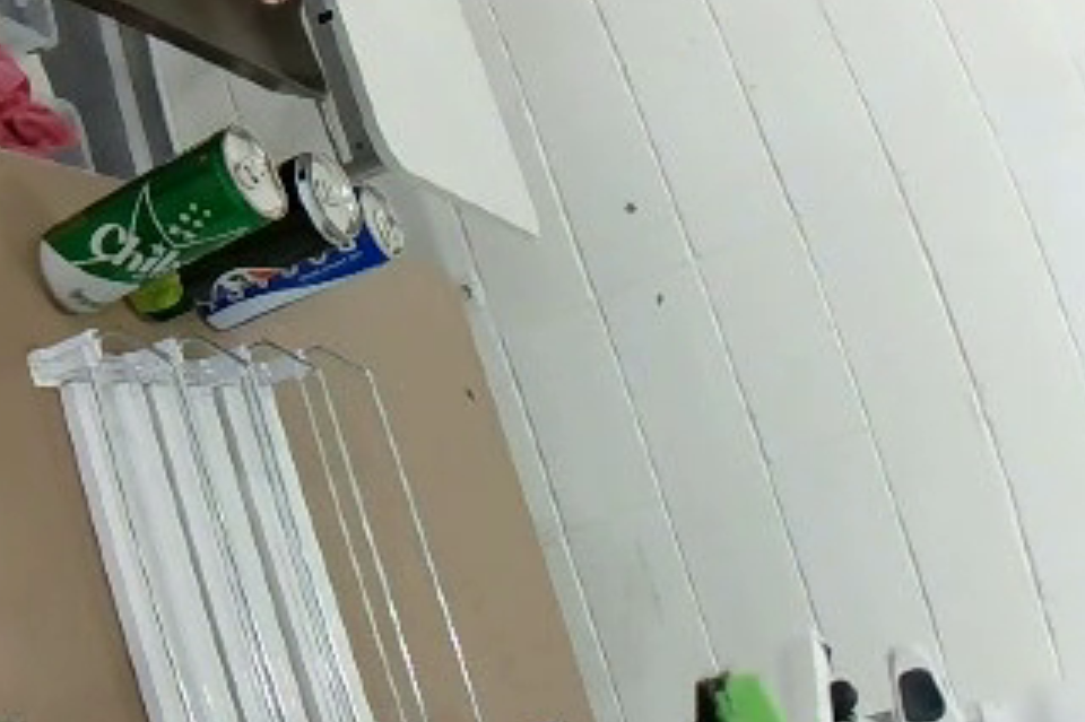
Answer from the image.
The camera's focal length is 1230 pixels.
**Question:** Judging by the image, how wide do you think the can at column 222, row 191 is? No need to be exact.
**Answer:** 2 inches

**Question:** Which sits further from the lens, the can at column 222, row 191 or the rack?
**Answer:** The rack

